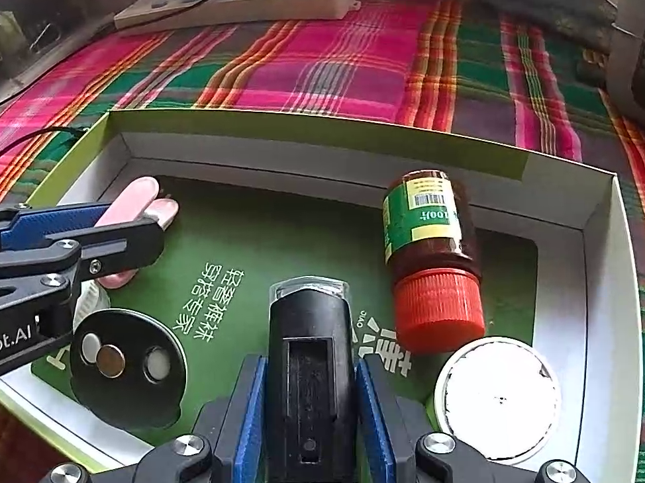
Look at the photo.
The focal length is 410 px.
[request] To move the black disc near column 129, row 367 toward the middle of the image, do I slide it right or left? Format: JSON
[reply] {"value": "right"}
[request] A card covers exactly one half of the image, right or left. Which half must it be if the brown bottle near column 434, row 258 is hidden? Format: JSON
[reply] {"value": "right"}
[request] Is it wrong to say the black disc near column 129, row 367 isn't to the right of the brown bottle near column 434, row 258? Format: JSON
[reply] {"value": "no"}
